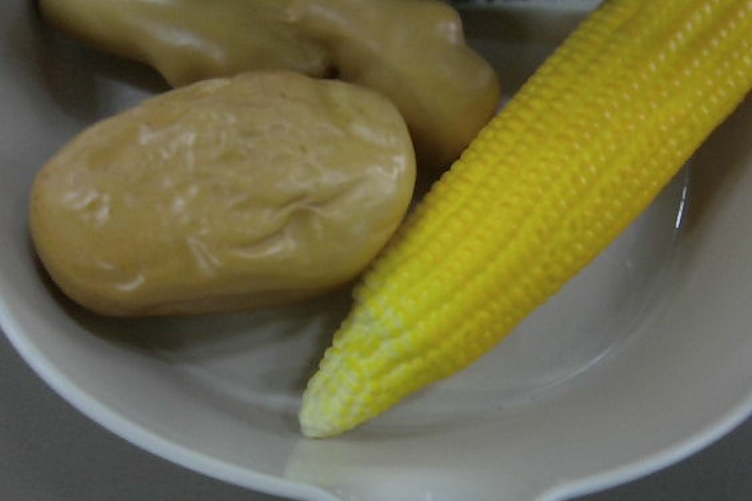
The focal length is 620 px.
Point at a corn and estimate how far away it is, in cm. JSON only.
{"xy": [599, 131], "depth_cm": 16.7}
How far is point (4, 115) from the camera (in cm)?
16.4
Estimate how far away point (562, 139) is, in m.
0.167
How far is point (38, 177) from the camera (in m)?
0.155
